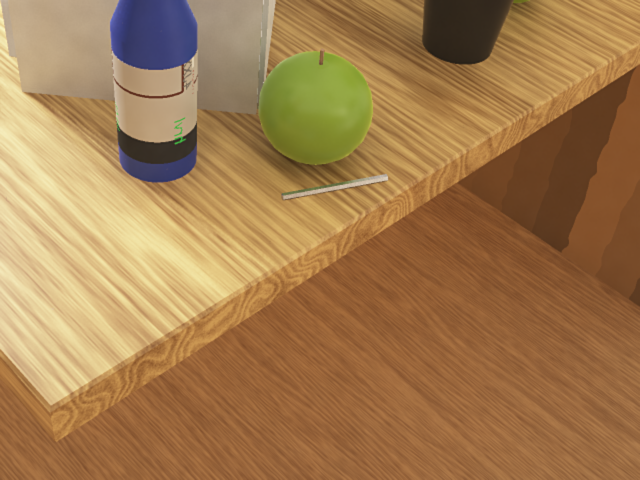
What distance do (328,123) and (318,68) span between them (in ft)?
0.115

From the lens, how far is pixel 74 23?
589 millimetres

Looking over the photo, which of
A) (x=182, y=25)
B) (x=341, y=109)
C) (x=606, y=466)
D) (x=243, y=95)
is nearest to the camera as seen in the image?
(x=182, y=25)

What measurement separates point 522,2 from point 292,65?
0.931 feet

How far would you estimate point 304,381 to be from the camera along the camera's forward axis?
1.512 meters

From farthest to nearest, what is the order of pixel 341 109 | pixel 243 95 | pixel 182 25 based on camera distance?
1. pixel 243 95
2. pixel 341 109
3. pixel 182 25

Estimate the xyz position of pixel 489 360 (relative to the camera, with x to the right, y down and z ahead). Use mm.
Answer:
(288, 205, 1581)

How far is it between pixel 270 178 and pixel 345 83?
0.078 meters

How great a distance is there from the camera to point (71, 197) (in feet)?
1.835

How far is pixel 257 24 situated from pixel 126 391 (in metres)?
0.243

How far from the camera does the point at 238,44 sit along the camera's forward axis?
59.6 cm

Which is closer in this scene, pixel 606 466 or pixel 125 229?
pixel 125 229

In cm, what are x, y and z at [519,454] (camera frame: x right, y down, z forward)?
(31.2, 33.5, 145.3)

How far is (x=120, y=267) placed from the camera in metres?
0.523

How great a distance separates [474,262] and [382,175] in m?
1.180

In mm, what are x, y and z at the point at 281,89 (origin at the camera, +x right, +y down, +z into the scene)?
(-23, -91, 562)

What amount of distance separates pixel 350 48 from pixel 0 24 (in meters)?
0.259

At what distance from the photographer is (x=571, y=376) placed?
1574 millimetres

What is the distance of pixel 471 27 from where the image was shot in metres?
0.676

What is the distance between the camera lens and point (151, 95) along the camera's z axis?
530 mm

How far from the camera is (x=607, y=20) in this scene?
0.772m

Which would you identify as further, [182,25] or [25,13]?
[25,13]
